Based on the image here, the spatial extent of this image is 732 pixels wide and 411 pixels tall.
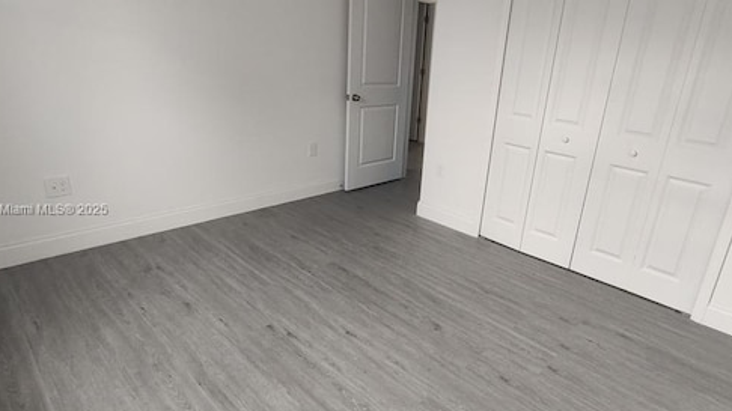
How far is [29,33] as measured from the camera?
2440 mm

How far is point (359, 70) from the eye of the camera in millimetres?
3940

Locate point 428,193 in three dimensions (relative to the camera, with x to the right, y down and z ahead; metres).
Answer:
(0.53, -0.10, 3.66)

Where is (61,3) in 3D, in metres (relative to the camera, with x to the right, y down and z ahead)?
(-1.64, -1.09, 2.49)

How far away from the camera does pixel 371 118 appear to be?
4201mm

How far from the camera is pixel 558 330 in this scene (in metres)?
2.20

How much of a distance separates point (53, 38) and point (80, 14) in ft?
0.65

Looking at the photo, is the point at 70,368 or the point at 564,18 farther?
the point at 564,18

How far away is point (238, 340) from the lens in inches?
81.3

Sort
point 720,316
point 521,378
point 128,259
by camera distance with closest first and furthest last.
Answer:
point 521,378 → point 720,316 → point 128,259

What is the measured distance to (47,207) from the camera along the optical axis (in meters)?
2.73

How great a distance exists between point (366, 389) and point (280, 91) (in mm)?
2573

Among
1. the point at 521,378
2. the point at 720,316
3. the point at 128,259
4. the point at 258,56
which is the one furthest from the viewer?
the point at 258,56

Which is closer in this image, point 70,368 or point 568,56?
point 70,368

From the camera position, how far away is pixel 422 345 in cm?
206

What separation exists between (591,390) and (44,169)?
3.10 metres

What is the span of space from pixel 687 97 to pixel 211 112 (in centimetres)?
300

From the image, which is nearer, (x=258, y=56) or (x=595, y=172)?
(x=595, y=172)

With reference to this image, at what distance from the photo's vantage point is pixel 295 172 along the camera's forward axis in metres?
3.94

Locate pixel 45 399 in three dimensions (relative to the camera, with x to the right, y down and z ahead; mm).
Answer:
(-1184, 723, 1700)

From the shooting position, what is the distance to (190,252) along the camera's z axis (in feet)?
9.62

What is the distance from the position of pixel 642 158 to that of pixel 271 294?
2.23m

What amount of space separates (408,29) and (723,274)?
3.20 meters
